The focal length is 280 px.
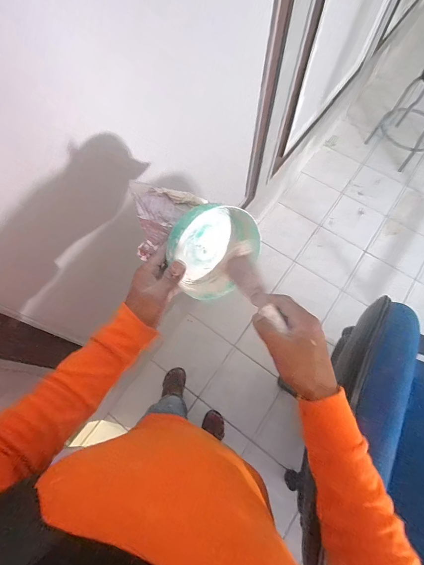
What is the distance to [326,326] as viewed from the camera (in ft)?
4.90

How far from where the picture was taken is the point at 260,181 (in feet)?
4.06

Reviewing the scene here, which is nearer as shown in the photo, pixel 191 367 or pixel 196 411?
pixel 196 411

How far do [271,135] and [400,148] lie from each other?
132.1 centimetres

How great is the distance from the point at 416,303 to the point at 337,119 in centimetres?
131.5

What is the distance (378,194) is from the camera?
6.064 feet

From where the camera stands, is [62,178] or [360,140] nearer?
[62,178]

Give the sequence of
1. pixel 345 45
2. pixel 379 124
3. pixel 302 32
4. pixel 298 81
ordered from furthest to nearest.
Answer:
pixel 379 124
pixel 345 45
pixel 298 81
pixel 302 32

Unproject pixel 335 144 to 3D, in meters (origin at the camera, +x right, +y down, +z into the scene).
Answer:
(0.873, -0.974, 2.001)

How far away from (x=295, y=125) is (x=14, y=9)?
3.679 ft

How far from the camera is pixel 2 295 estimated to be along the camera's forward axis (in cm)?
46.4

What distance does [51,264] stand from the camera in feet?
1.69

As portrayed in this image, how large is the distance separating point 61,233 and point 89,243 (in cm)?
6.4

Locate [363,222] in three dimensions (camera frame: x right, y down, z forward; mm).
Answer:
(909, -359, 1702)

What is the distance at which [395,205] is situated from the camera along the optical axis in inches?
69.51

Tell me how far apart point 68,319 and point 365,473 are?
566 millimetres

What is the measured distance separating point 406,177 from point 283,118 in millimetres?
1284

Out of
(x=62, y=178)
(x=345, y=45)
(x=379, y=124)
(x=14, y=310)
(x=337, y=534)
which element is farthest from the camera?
(x=379, y=124)

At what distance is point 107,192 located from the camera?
0.52 m

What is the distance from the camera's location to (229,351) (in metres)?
1.44

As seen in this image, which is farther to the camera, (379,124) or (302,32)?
(379,124)

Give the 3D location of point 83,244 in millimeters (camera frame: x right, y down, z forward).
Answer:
(-248, -73, 546)

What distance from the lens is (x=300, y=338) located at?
0.33 m
